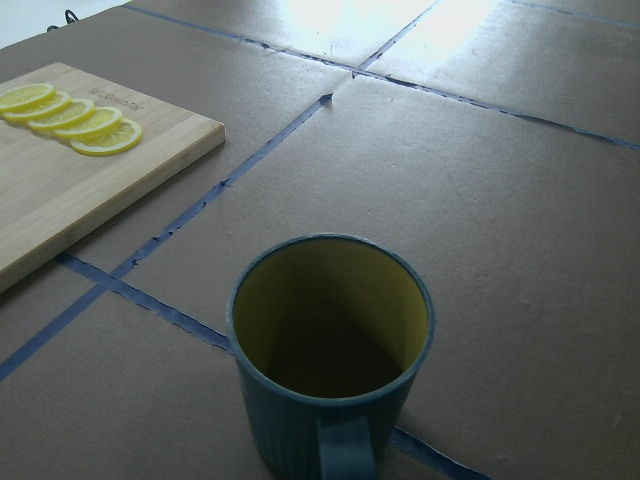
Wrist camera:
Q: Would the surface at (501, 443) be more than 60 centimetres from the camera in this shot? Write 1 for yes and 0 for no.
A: 0
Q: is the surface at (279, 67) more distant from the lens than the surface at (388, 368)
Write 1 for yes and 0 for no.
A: 1
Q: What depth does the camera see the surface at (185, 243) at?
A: 34.2 centimetres
